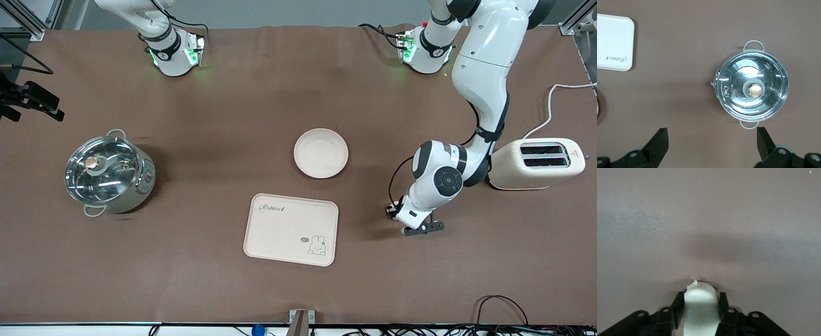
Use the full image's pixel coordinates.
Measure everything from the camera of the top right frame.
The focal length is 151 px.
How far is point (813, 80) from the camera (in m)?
0.628
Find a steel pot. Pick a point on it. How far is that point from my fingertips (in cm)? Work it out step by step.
Where the fingertips would meet: pixel (712, 129), depth ≈ 16.4 cm
Steel pot: pixel (752, 86), depth ≈ 45.0 cm
Forward = object depth − fingertip depth = 45.0 − 16.4 = 28.6 cm
Right of the fingertips ≈ 10.1 cm
Down from the fingertips ≈ -2.6 cm
Distance = √(forward² + right² + down²) = √(28.6² + 10.1² + (-2.6)²) = 30.4 cm
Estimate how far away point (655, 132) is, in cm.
65.8
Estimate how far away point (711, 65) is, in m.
0.627
